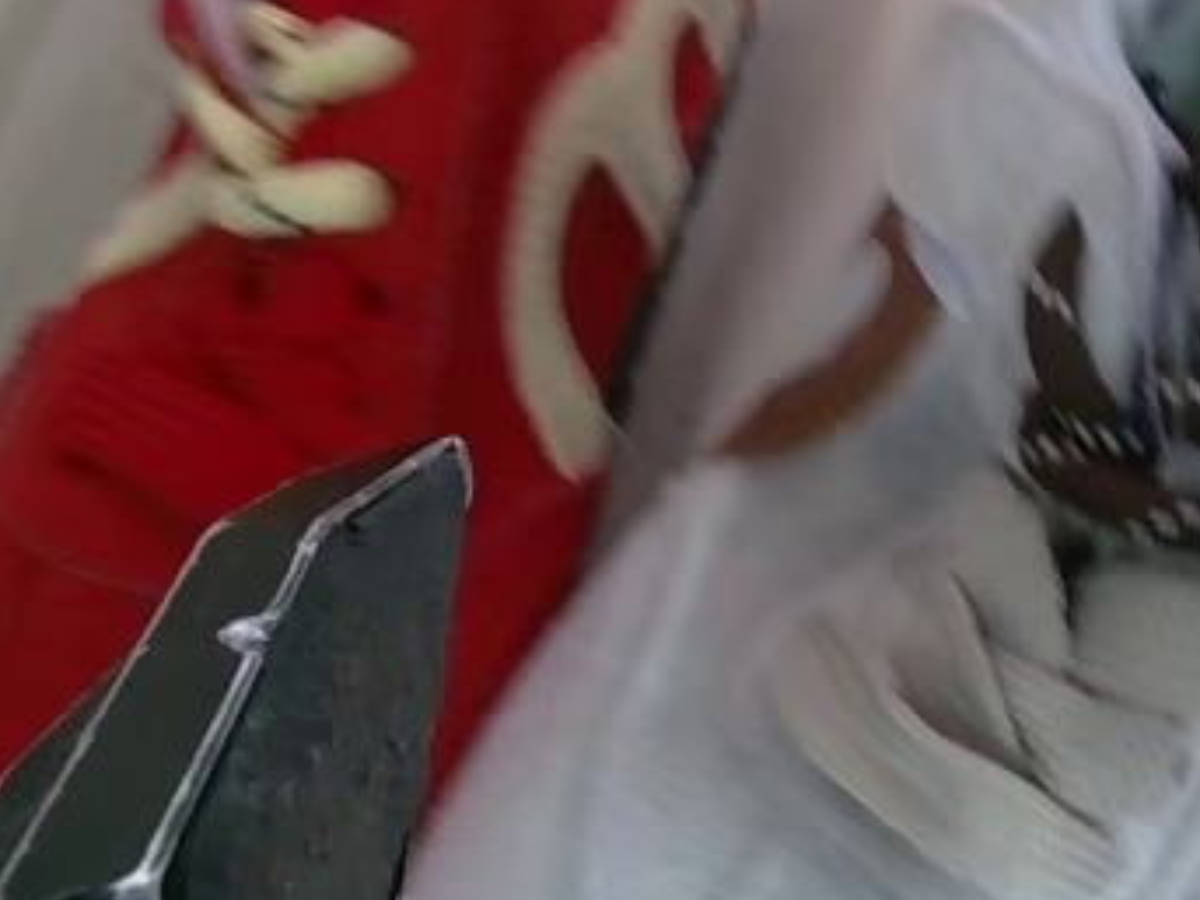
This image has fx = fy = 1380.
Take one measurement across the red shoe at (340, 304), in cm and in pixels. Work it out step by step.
Real size ~ 6.5 cm
Opposite edges: (127, 208), (611, 427)
Size in the image = sqrt((611 - 127)**2 + (427 - 208)**2) = 531 px
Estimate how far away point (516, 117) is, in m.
0.137
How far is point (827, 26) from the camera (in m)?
0.196
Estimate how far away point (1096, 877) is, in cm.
12.6
